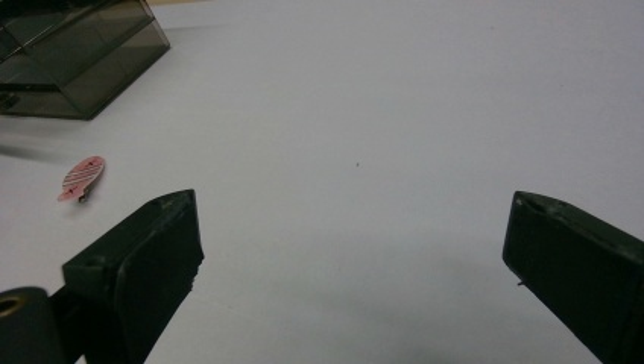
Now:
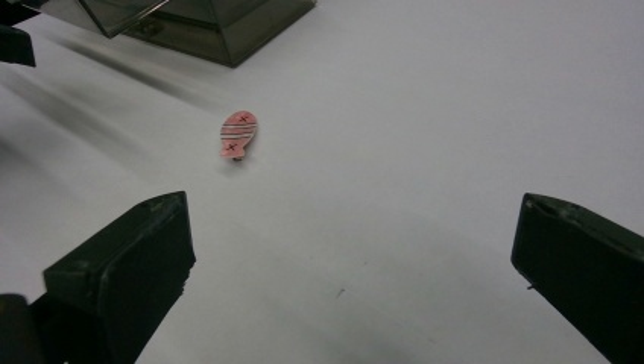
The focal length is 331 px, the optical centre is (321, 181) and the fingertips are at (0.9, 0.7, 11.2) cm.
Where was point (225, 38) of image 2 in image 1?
[68, 95]
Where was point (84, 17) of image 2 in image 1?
out of view
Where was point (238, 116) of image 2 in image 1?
[86, 162]
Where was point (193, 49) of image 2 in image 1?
[49, 111]
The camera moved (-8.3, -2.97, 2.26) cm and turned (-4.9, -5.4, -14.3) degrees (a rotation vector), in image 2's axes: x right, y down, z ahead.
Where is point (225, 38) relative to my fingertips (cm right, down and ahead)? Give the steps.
In image 1: (68, 95)
Lens distortion: small
Corrected for the turn = (68, 95) rotated by (4.9, 5.4, 14.3) degrees = (138, 16)
Shift in x = 138 - 225 = -87 px
Pixels from centre = 138 - 321 = -183 px
Depth = (focal length · move right - pixels from centre · move ahead) / shift = (331 · (-8.3) - (-183) · 2.26) / (-87) = (-2747.3 - (-413.58)) / (-87) = -2333.72 / (-87) = 26.8 cm
Right of the camera = (x - centre x) · depth / focal length = (225 - 321) · 26.8 / 331 = -7.8 cm
Down from the camera = (y - centre y) · depth / focal length = (38 - 181) · 26.8 / 331 = -11.6 cm
From the fingertips = (right, down, depth) - fingertips = (-7.8, -11.6, 26.8) - (0.9, 0.7, 11.2) = (-8.7, -12.3, 15.6) cm
Between the fingers? no
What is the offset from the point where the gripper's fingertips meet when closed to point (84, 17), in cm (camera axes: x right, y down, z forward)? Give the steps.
In image 1: out of view, so can't triangulate
Depth by eye ≈ 20.0 cm
Right of the camera ≈ -14.5 cm
Down from the camera ≈ -10.0 cm
From the fingertips = (right, down, depth) - fingertips = (-14.5, -10.0, 20.0) - (0.9, 0.7, 11.2) = (-15.4, -10.7, 8.8) cm
Between the fingers? no
